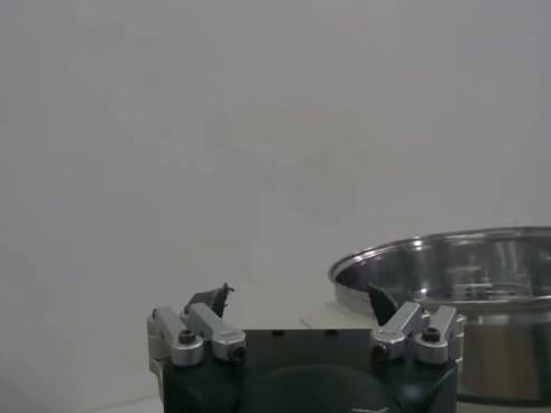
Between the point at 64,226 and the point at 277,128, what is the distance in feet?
1.336

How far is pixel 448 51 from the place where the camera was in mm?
681

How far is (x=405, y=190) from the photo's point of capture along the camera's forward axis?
2.296ft

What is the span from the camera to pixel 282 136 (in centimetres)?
66.2

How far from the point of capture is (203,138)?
64.7cm

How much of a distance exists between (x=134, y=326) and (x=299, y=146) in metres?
0.440

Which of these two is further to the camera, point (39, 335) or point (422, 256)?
point (39, 335)

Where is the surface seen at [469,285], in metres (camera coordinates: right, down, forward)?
(0.230, 0.093, 0.432)

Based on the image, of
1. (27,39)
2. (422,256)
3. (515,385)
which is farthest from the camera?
(27,39)

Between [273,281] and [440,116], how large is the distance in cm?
44.2

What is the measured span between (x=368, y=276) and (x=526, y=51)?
1.945ft

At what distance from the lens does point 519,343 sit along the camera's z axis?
0.780 feet

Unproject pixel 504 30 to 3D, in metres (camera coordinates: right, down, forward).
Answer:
(0.430, -0.330, 0.684)

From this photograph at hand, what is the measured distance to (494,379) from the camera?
0.244 metres

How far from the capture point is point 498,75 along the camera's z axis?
0.698 m

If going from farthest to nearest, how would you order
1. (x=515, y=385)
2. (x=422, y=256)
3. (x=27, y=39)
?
(x=27, y=39), (x=422, y=256), (x=515, y=385)

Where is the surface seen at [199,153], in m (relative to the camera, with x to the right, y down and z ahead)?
(-0.134, -0.093, 0.648)

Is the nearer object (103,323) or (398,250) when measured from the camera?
(398,250)

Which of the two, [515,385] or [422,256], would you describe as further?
[422,256]

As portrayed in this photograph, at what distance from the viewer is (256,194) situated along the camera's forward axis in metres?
0.667

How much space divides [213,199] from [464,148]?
1.595ft

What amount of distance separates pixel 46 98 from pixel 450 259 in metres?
0.665

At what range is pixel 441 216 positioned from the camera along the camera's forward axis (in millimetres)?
714
